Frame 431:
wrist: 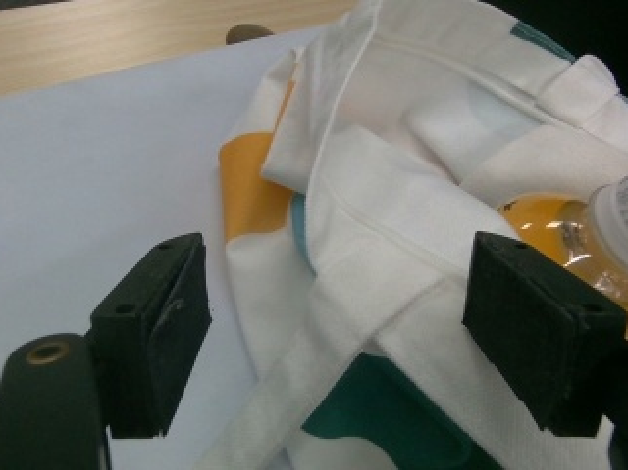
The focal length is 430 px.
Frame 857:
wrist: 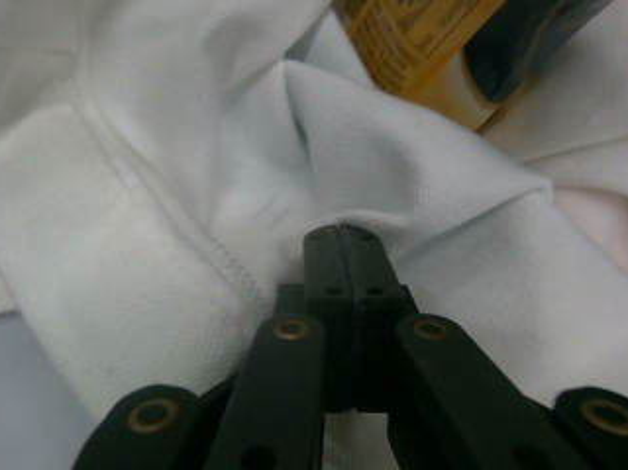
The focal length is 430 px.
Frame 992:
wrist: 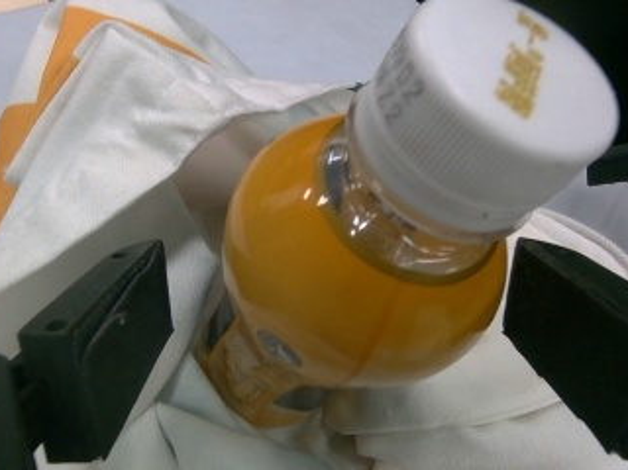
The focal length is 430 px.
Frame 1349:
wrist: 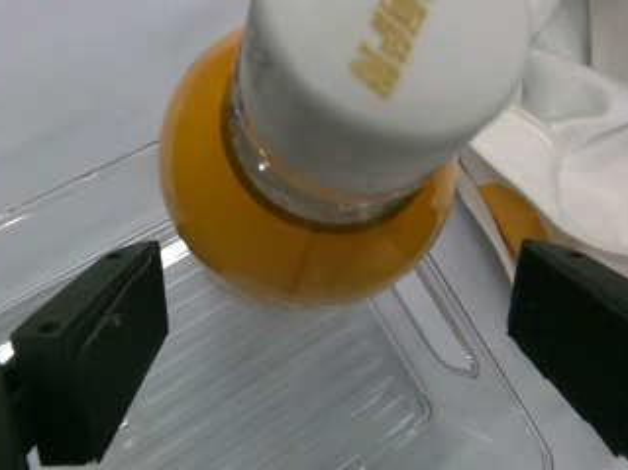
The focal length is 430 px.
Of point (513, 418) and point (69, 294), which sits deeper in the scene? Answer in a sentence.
It's point (513, 418).
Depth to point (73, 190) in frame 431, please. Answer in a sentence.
The camera is 23.5cm from point (73, 190) in frame 431.
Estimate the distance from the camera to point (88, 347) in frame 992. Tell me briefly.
Approximately 6.3cm.
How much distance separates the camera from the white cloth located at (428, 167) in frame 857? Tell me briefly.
About 8.4cm.
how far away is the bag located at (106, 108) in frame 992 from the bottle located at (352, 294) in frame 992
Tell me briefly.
Approximately 10.0cm.
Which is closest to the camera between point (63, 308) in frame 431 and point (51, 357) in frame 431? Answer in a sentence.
Point (51, 357) in frame 431 is nearer the lens.
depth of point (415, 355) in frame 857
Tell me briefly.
6.4cm from the camera.
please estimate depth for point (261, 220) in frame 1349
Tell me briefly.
7.8cm or so.
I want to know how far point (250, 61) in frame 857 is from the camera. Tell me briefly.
Roughly 11.2cm from the viewpoint.
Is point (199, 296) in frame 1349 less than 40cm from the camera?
Yes
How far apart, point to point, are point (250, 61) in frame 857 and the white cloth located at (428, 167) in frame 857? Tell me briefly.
Roughly 5.8cm in a straight line.
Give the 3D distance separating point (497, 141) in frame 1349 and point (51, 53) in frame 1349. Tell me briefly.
Around 21.2cm, point to point.
